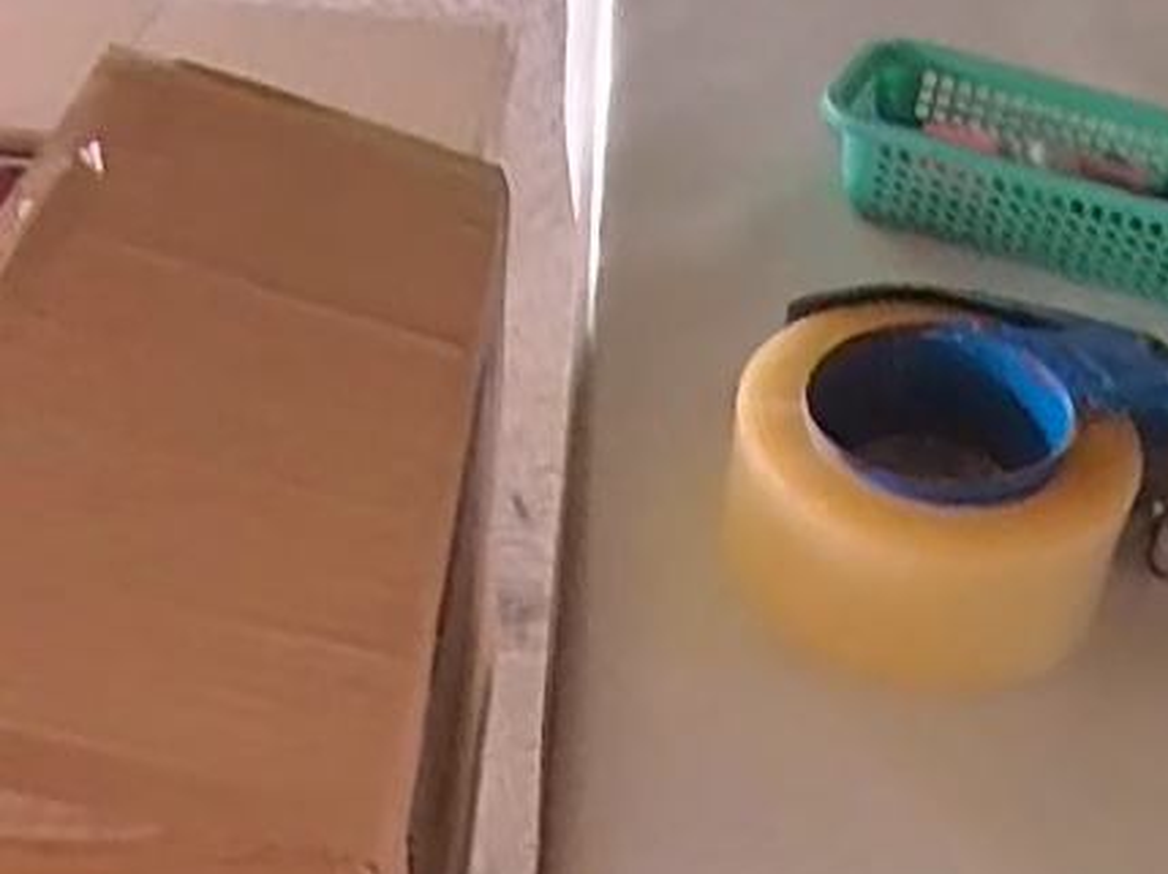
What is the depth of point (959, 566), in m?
0.44
